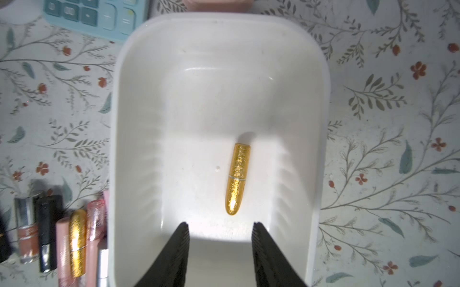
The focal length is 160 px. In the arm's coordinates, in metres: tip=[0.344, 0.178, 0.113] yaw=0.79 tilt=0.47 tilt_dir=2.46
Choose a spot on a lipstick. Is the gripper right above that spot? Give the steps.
Lipstick: pixel (236, 178)
Spot straight below the gripper: (227, 189)
Offset right in the picture ≈ 0.009 m
Offset up in the picture ≈ 0.012 m
Picture right, in the arm's axes = (cos(yaw), sin(yaw)) = (cos(0.79), sin(0.79)) = (0.704, 0.710)
Picture up, in the arm's axes = (-sin(yaw), cos(yaw)) = (-0.710, 0.704)
Move = offset right × picture right + offset up × picture up = 0.009 × (0.704, 0.710) + 0.012 × (-0.710, 0.704) = (-0.002, 0.015) m
New position = tip + move = (0.344, 0.178) + (-0.002, 0.015) = (0.342, 0.193) m
Distance to move = √((-0.002)² + 0.015²) = 0.015 m
Lined up (within 0.02 m)? 0.015 < 0.02, so yes
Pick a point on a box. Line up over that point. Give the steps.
Box: pixel (139, 112)
Spot straight below the gripper: (227, 189)
Offset right in the picture ≈ -0.082 m
Offset up in the picture ≈ 0.075 m
Picture right, in the arm's axes = (cos(yaw), sin(yaw)) = (cos(0.79), sin(0.79)) = (0.704, 0.710)
Picture up, in the arm's axes = (-sin(yaw), cos(yaw)) = (-0.710, 0.704)
Move = offset right × picture right + offset up × picture up = -0.082 × (0.704, 0.710) + 0.075 × (-0.710, 0.704) = (-0.111, -0.005) m
New position = tip + move = (0.344, 0.178) + (-0.111, -0.005) = (0.233, 0.173) m
Distance to move = √((-0.111)² + (-0.005)²) = 0.111 m
Lined up before moving (within 0.02 m)? 0.111 ≥ 0.02, so no
